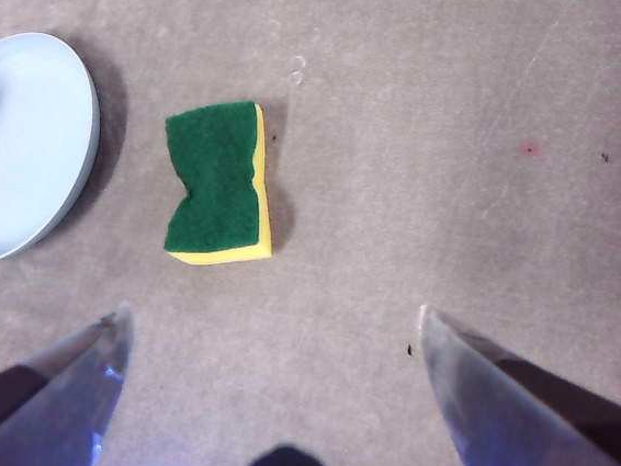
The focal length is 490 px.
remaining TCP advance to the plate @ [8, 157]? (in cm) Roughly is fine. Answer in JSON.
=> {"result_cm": 30}
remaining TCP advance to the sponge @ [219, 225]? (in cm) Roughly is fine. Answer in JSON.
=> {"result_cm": 17}
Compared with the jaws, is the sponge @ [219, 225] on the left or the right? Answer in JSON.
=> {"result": "left"}
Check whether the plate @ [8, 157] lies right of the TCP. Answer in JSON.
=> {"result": false}
